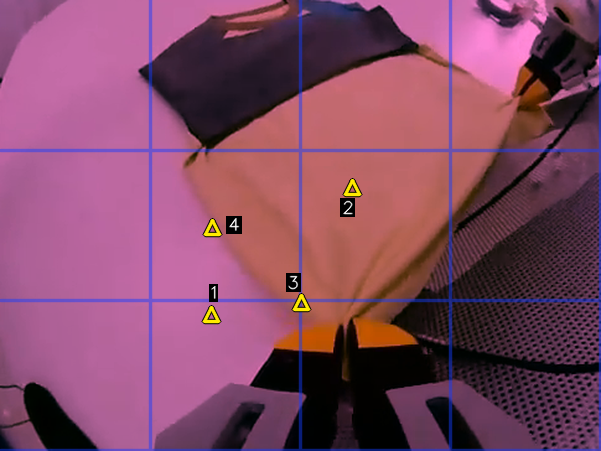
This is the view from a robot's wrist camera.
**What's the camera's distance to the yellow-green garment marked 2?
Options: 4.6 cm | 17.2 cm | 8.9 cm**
17.2 cm

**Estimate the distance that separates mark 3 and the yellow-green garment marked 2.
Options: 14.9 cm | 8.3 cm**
8.3 cm

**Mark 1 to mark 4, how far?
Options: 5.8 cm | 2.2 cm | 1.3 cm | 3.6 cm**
5.8 cm

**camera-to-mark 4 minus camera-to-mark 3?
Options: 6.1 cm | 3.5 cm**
3.5 cm

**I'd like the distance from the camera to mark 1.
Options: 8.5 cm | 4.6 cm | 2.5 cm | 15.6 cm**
15.6 cm

